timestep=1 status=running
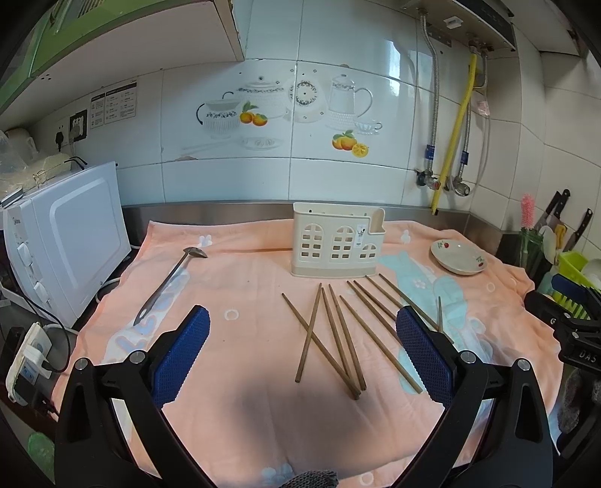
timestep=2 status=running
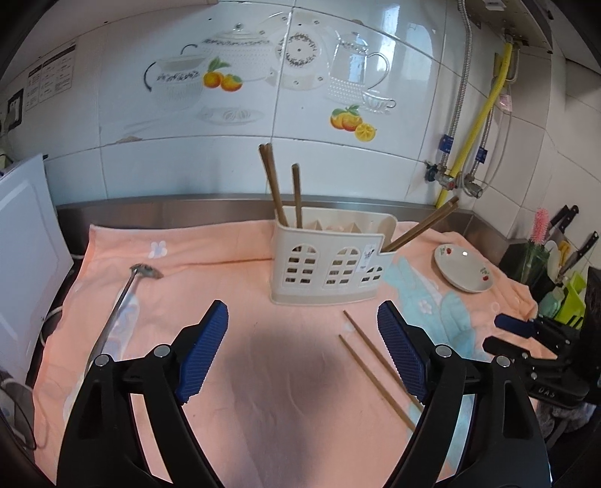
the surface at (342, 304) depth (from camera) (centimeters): 37.9
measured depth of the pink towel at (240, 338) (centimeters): 29.4
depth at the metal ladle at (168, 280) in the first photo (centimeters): 40.7
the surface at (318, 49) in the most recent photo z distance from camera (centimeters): 28.6
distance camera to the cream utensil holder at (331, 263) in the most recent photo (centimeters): 32.2
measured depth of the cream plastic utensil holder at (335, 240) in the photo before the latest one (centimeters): 44.9
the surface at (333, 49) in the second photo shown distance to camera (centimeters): 29.0
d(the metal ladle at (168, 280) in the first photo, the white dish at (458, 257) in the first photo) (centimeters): 75.4
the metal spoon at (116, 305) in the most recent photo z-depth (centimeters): 25.4
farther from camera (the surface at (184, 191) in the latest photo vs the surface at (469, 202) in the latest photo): surface at (469, 202) in the latest photo
